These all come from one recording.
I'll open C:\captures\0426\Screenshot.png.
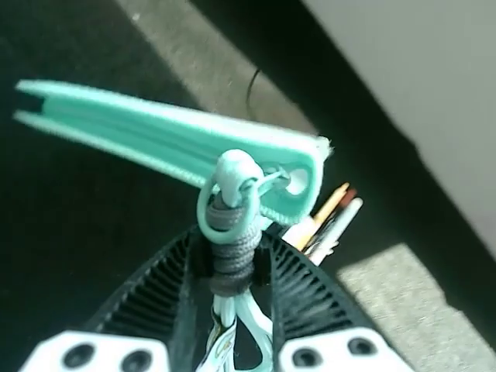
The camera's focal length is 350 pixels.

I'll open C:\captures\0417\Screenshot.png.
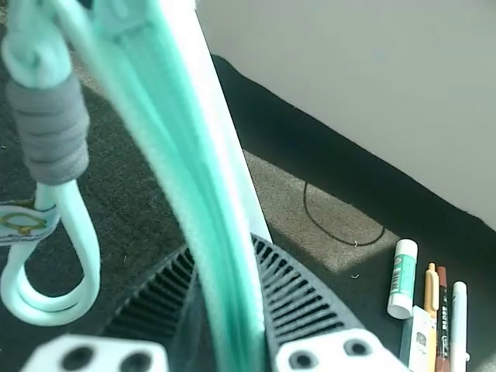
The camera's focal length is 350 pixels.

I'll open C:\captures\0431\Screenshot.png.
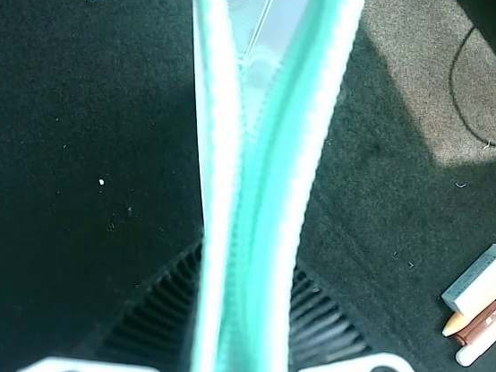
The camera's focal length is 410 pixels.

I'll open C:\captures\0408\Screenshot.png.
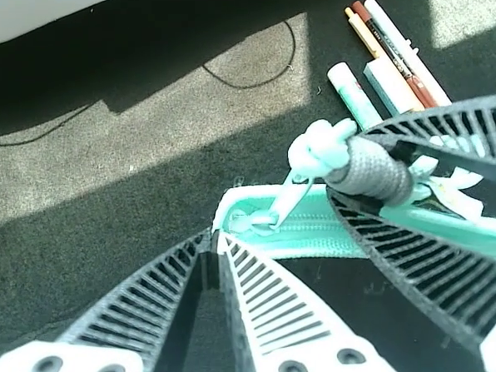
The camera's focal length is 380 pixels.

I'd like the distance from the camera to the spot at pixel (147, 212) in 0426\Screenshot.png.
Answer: 0.323 m
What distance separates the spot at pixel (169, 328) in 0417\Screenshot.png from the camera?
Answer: 0.087 m
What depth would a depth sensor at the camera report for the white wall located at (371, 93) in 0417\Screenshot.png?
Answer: 0.433 m
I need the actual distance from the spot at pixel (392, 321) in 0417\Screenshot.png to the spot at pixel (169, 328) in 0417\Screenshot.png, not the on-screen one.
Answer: 0.302 m
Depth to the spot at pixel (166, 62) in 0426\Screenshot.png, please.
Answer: 0.367 m
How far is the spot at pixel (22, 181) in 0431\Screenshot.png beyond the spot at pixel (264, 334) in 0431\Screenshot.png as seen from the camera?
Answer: 0.137 m
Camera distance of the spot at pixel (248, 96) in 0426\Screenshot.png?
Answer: 0.401 m
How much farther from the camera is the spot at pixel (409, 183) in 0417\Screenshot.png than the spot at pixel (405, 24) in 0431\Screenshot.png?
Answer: 0.214 m
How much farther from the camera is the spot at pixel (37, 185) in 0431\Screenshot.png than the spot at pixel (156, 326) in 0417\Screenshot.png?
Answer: 0.140 m
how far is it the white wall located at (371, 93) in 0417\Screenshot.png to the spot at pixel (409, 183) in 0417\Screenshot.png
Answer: 0.134 m
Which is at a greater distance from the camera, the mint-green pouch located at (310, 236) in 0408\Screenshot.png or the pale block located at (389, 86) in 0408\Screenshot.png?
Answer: the pale block
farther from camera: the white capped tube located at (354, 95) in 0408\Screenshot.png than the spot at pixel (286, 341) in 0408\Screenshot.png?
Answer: yes
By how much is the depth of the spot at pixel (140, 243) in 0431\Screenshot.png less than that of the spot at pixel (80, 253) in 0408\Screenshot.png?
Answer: 0.085 m
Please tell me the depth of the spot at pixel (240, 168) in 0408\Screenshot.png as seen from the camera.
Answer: 0.331 m
